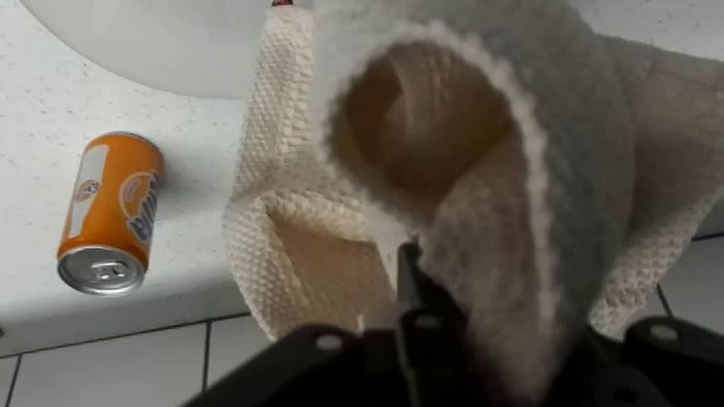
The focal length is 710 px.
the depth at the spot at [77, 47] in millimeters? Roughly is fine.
366 millimeters

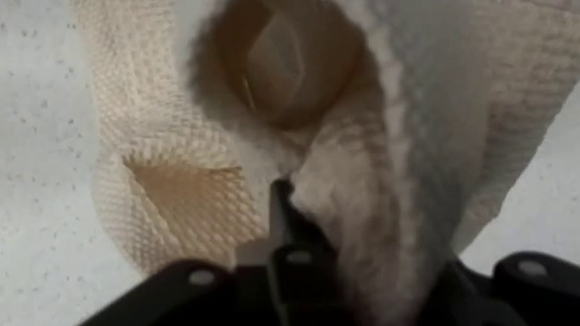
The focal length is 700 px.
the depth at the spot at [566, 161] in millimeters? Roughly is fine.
412 millimeters

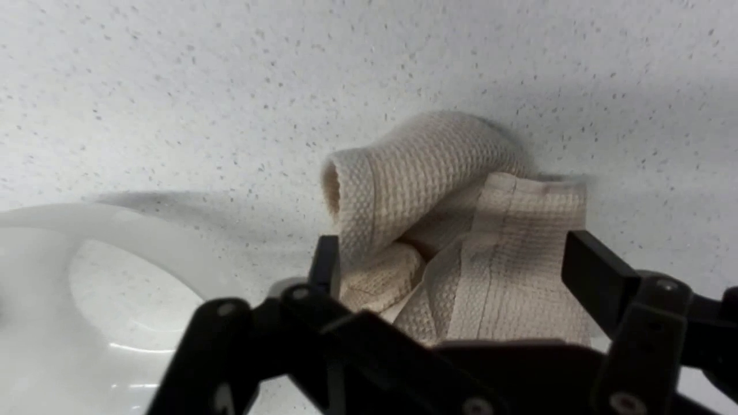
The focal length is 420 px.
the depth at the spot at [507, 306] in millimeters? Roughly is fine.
235 millimeters

